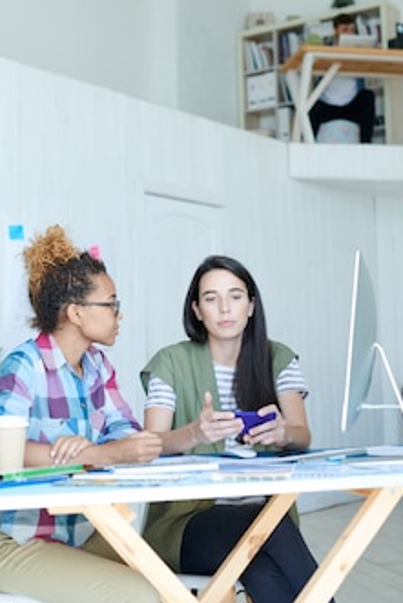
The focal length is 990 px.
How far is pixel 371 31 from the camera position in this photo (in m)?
7.14

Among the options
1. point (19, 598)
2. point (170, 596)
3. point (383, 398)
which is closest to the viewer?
point (170, 596)

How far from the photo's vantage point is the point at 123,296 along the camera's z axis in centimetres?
517

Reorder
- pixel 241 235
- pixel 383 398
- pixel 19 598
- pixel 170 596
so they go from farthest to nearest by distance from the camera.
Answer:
pixel 383 398 → pixel 241 235 → pixel 19 598 → pixel 170 596

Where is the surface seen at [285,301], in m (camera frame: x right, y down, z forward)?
(0.53, 0.00, 6.32)

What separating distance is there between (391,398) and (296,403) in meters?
4.64

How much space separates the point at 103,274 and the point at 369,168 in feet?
14.2

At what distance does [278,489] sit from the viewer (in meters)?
1.66

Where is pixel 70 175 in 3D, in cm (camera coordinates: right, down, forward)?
(-65, -63, 492)

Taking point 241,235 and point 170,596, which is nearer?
point 170,596

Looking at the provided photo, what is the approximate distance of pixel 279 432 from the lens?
2.27 meters

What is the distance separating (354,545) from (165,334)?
369 cm

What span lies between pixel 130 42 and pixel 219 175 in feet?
5.31

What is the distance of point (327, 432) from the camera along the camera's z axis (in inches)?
260

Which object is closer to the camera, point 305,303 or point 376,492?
point 376,492

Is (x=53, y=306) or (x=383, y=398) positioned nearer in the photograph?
(x=53, y=306)

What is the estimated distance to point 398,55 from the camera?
258 inches

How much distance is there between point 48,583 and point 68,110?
3.31 metres

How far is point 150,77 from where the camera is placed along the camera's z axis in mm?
7138

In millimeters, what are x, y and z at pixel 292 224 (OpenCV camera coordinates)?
(593, -499, 6444)

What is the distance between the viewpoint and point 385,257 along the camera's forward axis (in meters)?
7.18

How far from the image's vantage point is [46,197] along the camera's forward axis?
4.79 meters

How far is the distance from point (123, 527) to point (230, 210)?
4388mm
